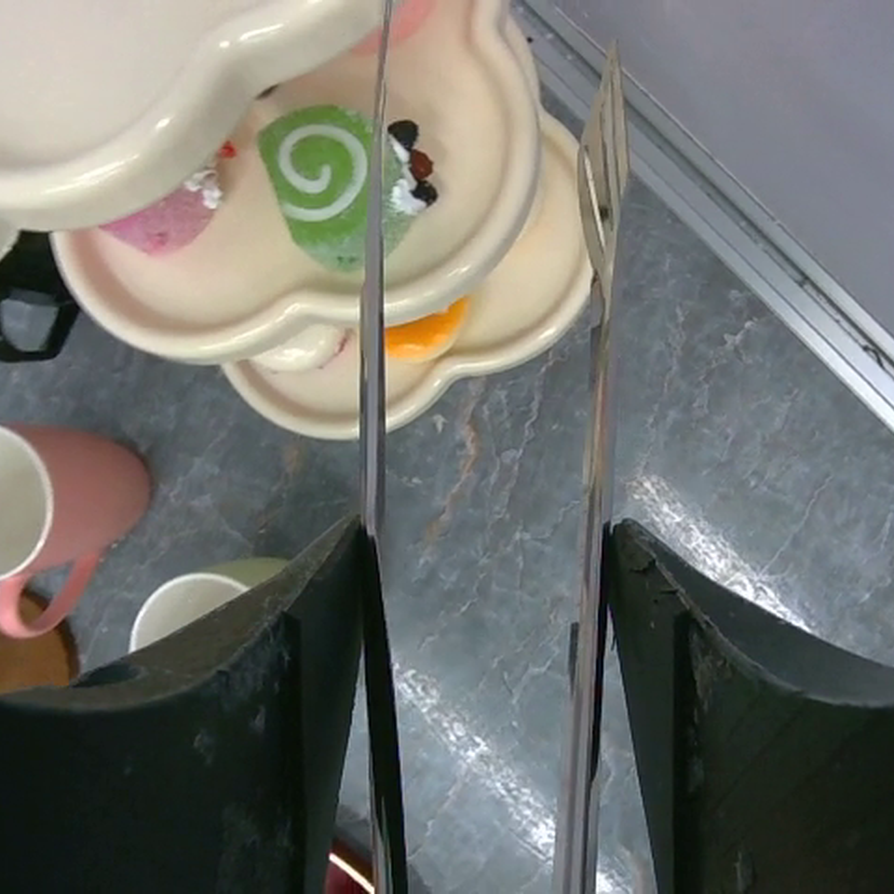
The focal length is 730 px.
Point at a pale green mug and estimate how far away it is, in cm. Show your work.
Location: (189, 596)
Opposite edges: (133, 627), (262, 557)
Span in the image = √((262 - 133)² + (627 - 557)²) = 147 px
Physical span ≈ 7.4 cm
Depth = focal length × physical span / span in the image = 730 × 7.4 / 147 = 36.7 cm
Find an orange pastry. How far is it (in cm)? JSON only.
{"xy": [419, 339], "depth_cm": 40.6}
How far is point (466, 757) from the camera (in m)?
0.44
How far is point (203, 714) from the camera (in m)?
0.06
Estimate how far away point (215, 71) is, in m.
0.18
